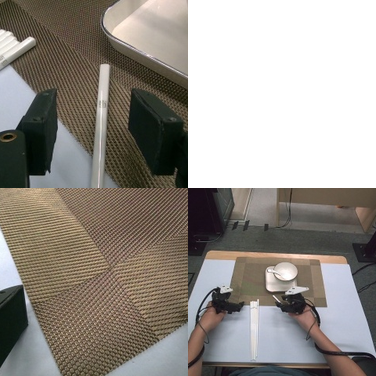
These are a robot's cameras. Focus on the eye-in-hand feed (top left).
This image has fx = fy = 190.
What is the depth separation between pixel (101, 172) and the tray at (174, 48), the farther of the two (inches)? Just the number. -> 1.8
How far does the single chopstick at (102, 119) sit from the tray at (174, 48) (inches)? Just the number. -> 3.2
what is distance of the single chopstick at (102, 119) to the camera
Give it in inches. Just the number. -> 4.9
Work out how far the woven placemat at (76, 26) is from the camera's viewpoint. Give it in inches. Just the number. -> 7.2
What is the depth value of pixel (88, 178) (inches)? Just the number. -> 4.3
